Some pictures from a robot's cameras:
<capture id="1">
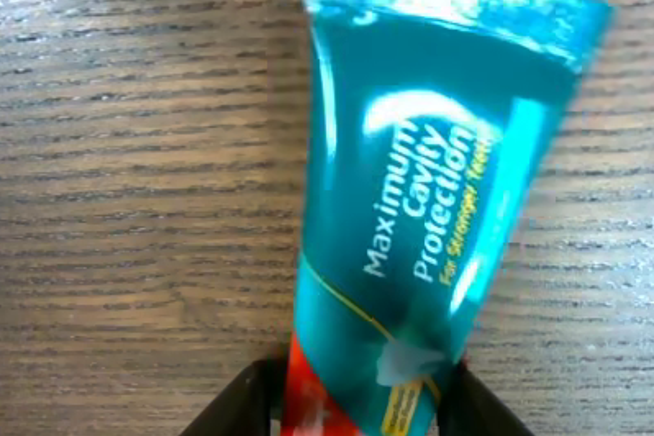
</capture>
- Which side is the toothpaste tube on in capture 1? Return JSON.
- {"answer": "right"}
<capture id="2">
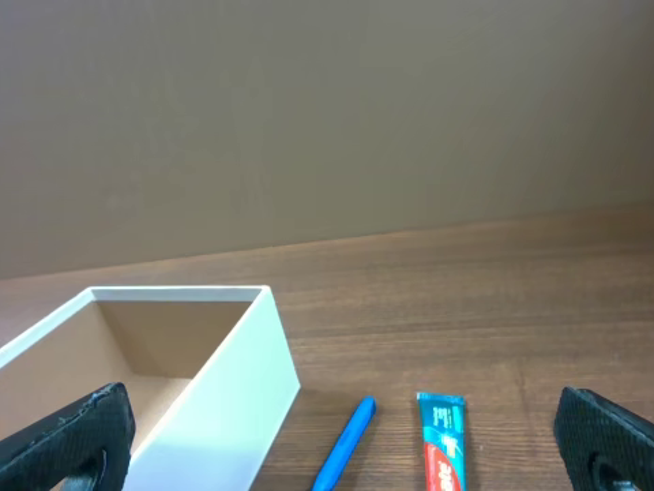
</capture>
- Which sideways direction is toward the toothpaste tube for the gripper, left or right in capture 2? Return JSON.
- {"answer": "right"}
